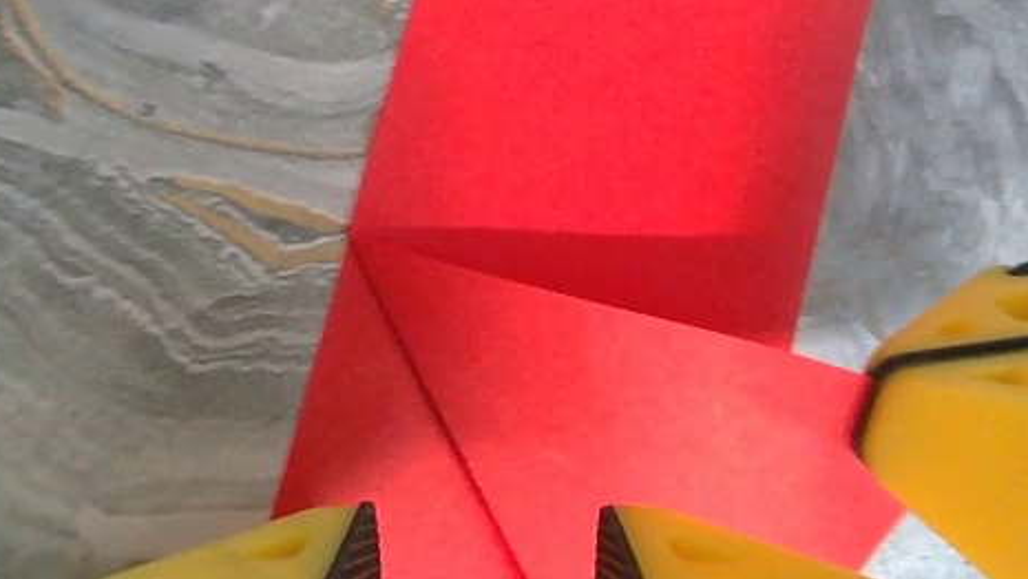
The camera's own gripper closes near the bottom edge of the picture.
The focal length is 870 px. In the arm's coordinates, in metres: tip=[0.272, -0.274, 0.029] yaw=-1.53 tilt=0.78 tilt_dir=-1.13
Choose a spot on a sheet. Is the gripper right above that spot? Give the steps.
Sheet: at (642, 49)
Spot straight below the gripper: (399, 501)
Error right in the picture ≈ 0.041 m
Error up in the picture ≈ 0.054 m
Picture right, in the arm's axes = (cos(yaw), sin(yaw)) = (cos(-1.53), sin(-1.53)) = (0.041, -0.999)
Picture up, in the arm's axes = (-sin(yaw), cos(yaw)) = (0.999, 0.041)
Move = error right × picture right + error up × picture up = 0.041 × (0.041, -0.999) + 0.054 × (0.999, 0.041) = (0.056, -0.039) m
Goal = tip + move = (0.272, -0.274) + (0.056, -0.039) = (0.328, -0.313) m
Distance to move = √(0.056² + (-0.039)²) = 0.068 m
Lined up (within 0.02 m)? 0.068 ≥ 0.02, so no
